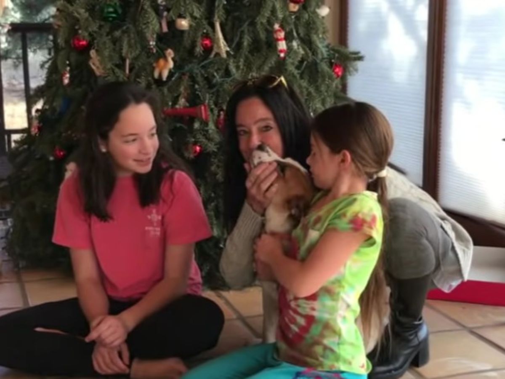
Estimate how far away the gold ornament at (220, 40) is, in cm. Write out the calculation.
Edges: (216, 17), (212, 57)
Real size ≈ 14.0 cm
Size in pixels = √((216 - 212)² + (57 - 17)²) = 40 px
Focal length ≈ 700 px
Depth = focal length × real size / size in pixels = 700 × 14.0 / 40 = 245.0 cm
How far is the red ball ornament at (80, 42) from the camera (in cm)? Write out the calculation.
Edges: (71, 43), (89, 43)
Real size ≈ 6.4 cm
Size in pixels = 89 - 71 = 18 px
Depth = focal length × real size / size in pixels = 700 × 6.4 / 18 = 248.9 cm
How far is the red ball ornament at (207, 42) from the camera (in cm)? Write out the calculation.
Edges: (206, 35), (206, 51)
Real size ≈ 5.5 cm
Size in pixels = 51 - 35 = 16 px
Depth = focal length × real size / size in pixels = 700 × 5.5 / 16 = 240.6 cm
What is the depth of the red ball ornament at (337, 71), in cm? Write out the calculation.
Edges: (337, 63), (337, 78)
Real size ≈ 5.9 cm
Size in pixels = 78 - 63 = 15 px
Depth = focal length × real size / size in pixels = 700 × 5.9 / 15 = 275.3 cm
